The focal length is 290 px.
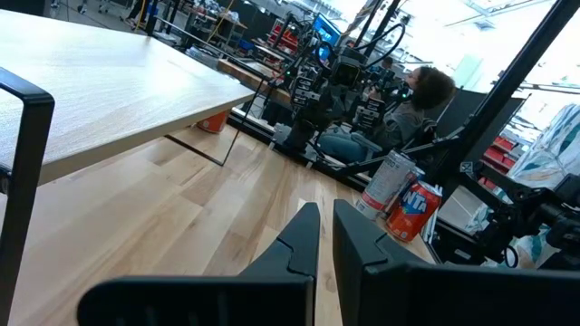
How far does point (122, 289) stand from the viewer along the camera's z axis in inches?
1.40

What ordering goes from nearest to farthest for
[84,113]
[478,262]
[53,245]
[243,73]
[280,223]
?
[84,113], [53,245], [280,223], [478,262], [243,73]

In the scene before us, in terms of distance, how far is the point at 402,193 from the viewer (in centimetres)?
63.1

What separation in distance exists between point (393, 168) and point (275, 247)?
56.8 centimetres

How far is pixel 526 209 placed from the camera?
0.721 m

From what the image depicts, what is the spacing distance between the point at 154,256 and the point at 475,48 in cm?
518.0

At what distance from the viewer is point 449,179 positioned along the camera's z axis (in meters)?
0.764

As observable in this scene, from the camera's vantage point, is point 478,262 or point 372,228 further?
point 478,262

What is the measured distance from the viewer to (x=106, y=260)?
10.41 inches

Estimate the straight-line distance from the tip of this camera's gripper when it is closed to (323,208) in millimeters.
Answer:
14

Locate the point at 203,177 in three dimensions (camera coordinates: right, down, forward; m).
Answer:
(-0.142, 0.019, 0.471)

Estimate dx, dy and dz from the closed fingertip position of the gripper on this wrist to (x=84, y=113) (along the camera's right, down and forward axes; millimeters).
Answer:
(-135, -50, 66)

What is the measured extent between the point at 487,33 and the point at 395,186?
4.785m

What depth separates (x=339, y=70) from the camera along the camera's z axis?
1.886 ft

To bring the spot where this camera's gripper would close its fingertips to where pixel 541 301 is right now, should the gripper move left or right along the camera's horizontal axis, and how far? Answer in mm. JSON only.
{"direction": "right", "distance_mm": 21}

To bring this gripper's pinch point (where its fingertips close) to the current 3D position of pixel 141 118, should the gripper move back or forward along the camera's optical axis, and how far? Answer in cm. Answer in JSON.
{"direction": "forward", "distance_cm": 9.8}

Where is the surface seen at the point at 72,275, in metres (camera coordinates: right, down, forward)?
(-0.180, 0.091, 0.238)

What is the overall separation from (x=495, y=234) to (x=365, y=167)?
0.402m

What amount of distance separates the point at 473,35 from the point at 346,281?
527.2cm

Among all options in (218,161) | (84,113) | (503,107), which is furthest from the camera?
(503,107)

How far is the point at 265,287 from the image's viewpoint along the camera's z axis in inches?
1.40

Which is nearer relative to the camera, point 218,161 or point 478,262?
point 218,161

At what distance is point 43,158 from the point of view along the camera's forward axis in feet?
0.429

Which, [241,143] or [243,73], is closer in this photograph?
[241,143]

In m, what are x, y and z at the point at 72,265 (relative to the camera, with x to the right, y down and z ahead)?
(-0.186, 0.085, 0.245)

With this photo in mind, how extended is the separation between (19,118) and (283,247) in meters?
0.157

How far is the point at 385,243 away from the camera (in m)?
0.071
